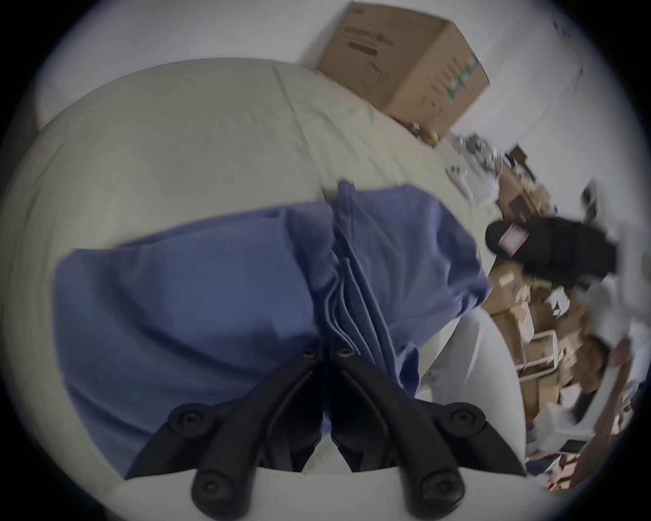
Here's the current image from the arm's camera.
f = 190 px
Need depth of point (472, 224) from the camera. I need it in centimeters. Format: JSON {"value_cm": 35.8}
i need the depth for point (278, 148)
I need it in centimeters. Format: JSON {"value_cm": 20.6}
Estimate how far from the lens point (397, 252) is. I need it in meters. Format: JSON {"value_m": 0.172}
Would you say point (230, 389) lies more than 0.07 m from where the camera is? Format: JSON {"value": true}
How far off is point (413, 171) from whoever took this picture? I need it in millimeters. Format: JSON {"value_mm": 337}
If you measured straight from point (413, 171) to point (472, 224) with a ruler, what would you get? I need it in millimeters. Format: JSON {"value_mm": 190}
